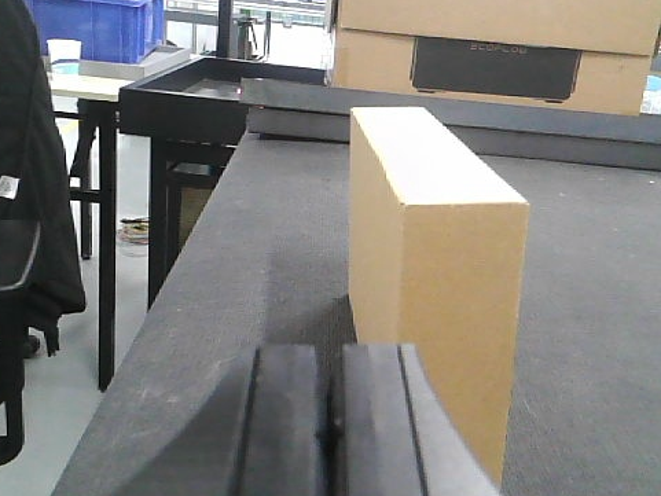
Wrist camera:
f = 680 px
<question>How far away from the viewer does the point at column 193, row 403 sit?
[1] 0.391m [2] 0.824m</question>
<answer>[1] 0.391m</answer>
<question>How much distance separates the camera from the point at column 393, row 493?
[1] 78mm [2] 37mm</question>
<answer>[1] 78mm</answer>
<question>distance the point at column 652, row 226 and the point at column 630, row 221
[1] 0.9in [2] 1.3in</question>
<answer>[1] 0.9in</answer>
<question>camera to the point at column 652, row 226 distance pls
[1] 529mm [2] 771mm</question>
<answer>[2] 771mm</answer>
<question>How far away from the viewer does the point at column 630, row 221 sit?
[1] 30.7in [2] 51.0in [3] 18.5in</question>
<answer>[1] 30.7in</answer>
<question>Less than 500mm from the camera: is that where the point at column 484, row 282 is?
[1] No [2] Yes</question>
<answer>[2] Yes</answer>
